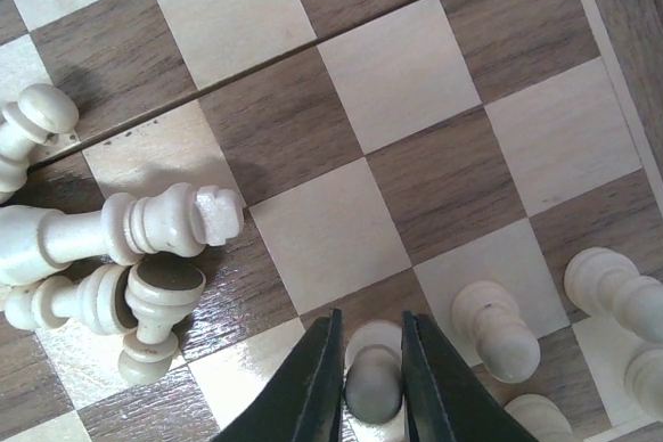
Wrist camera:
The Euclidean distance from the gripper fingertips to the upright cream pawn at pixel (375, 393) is 0.014 metres.
